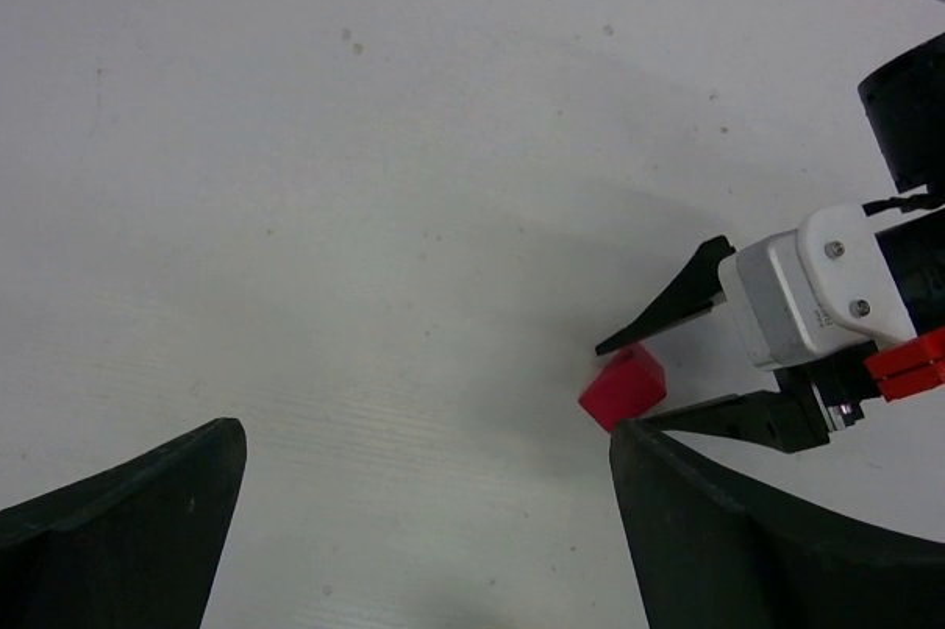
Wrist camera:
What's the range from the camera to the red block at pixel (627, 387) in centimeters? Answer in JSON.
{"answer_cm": 34.2}

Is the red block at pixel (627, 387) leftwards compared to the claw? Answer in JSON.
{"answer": false}

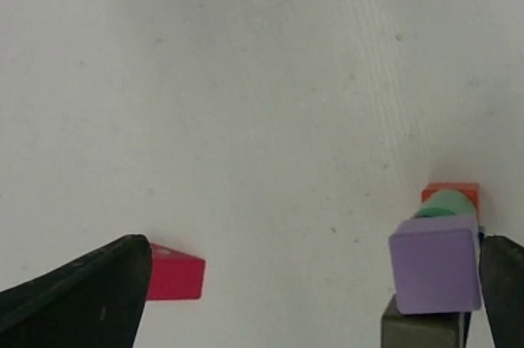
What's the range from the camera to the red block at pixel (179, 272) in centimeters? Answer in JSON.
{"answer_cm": 36.6}

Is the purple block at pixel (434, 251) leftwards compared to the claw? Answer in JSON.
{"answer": false}

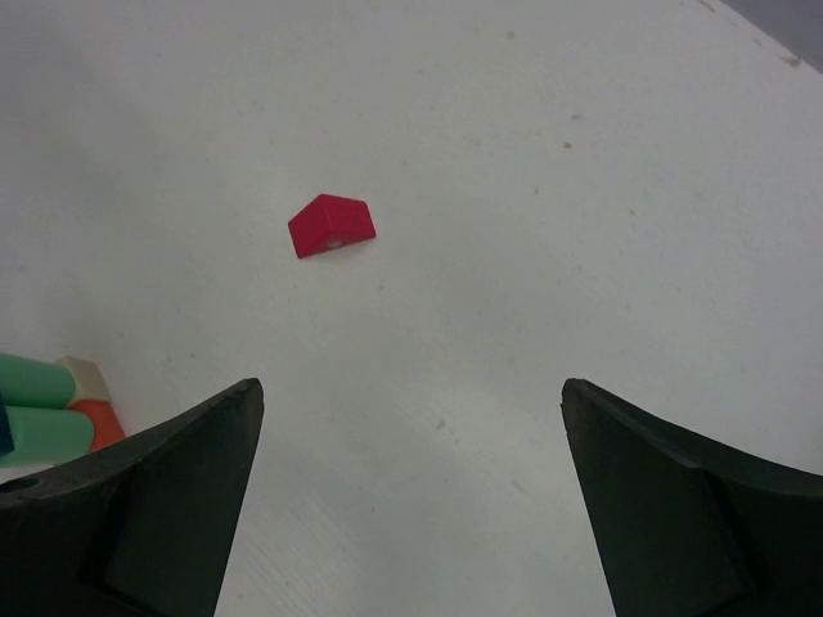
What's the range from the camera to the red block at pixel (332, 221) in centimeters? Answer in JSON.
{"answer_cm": 33.2}

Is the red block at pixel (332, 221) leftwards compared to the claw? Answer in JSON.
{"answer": true}

